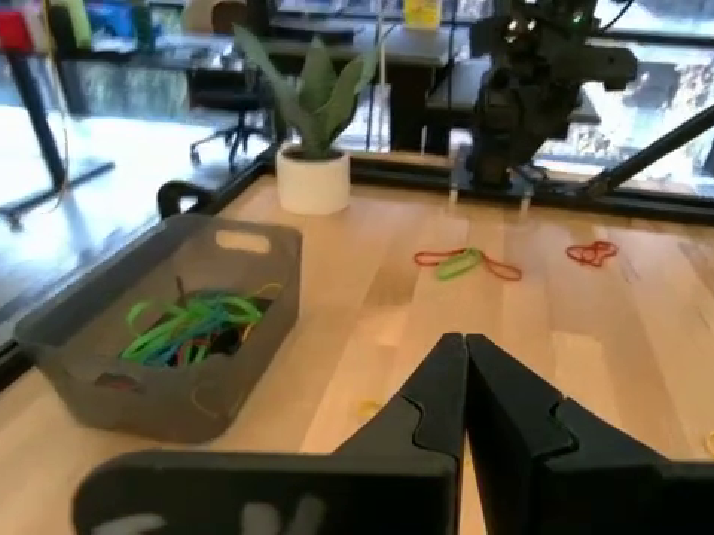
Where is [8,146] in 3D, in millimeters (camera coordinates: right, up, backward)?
(-2420, 846, -3599)

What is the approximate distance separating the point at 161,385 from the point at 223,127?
373.9cm

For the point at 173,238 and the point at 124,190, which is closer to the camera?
the point at 173,238

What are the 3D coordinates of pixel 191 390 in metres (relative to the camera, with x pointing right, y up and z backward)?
(-0.105, -0.079, -0.319)

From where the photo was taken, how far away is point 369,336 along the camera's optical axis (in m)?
0.449

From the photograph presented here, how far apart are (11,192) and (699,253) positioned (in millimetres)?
3419

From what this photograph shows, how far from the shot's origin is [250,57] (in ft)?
2.043

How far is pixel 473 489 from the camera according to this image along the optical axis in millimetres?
312

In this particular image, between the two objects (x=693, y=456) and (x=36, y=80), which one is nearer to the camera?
(x=693, y=456)

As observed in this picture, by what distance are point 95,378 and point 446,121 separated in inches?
34.35

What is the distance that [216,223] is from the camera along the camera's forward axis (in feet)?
1.575

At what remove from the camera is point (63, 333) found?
0.371 meters

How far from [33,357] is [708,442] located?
0.482m

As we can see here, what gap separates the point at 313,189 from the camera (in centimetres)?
65.8

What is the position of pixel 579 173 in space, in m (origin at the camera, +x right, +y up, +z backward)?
(0.368, 0.157, -0.764)

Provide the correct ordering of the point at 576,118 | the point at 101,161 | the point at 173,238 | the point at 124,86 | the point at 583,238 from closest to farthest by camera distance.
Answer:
the point at 173,238
the point at 583,238
the point at 576,118
the point at 101,161
the point at 124,86

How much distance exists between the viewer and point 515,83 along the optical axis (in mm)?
474

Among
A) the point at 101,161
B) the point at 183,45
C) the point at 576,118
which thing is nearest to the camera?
the point at 576,118

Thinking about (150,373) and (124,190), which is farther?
(124,190)

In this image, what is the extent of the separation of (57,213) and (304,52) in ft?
7.551

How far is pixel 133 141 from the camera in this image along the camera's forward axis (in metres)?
3.732

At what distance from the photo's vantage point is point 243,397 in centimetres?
37.4

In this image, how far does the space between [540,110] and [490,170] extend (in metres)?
0.240
